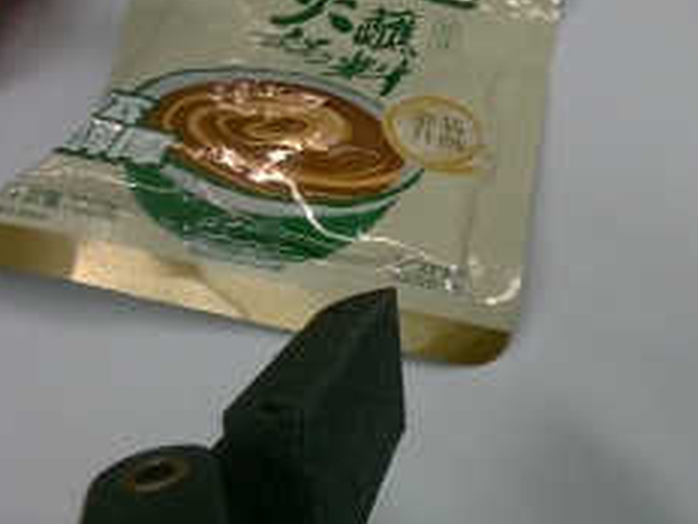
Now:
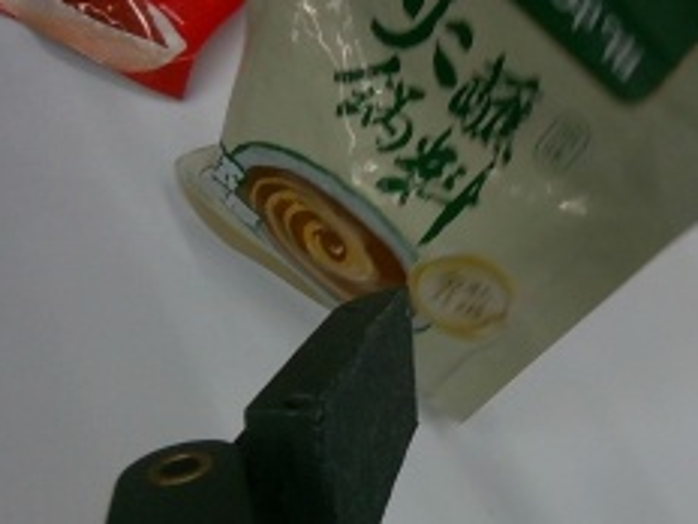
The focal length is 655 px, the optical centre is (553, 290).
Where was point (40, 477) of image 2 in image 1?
out of view
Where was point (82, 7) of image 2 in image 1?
out of view
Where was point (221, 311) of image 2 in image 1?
[95, 334]
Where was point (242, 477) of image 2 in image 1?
on the gripper
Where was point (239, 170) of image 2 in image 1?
moved
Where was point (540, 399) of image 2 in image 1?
[593, 321]
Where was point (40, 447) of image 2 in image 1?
out of view
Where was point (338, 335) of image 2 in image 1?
on the gripper
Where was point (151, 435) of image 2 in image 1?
out of view
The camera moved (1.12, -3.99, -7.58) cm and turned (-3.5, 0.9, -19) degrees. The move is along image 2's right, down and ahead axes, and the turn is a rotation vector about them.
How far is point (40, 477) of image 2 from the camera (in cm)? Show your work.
In image 1: out of view, so can't triangulate
Depth: about 18.3 cm
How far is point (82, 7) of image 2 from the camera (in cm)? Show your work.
In image 1: out of view, so can't triangulate
Depth: about 23.1 cm
